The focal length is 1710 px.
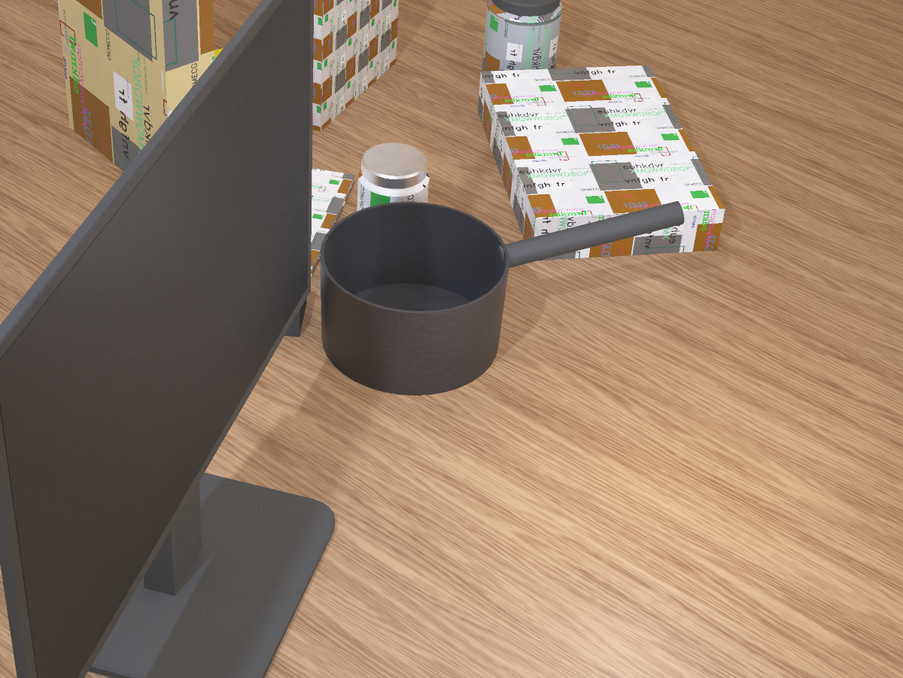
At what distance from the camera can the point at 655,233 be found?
1.71m

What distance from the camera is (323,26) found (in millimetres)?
1788

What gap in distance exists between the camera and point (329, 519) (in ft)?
4.55

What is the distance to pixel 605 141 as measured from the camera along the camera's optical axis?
1.79 metres

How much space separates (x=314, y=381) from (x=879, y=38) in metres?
0.96

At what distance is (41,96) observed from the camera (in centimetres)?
188.7

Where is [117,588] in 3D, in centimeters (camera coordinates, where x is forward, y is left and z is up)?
(115.0, 22.5, -16.8)

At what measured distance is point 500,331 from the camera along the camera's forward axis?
160.9cm

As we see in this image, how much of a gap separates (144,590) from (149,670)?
80 millimetres

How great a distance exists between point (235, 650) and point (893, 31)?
1270 mm

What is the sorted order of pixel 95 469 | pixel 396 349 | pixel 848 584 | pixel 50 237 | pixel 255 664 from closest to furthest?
pixel 95 469, pixel 255 664, pixel 848 584, pixel 396 349, pixel 50 237

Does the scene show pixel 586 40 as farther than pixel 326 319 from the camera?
Yes

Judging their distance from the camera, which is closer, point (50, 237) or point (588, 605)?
point (588, 605)

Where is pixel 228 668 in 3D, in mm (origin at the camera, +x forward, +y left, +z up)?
(1259, 164, -242)

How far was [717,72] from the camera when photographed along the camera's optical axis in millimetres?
2020

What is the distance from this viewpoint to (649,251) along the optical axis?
5.637 ft

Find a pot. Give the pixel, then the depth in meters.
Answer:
(434, 276), 1.644 meters

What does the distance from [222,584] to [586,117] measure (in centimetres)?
72.7
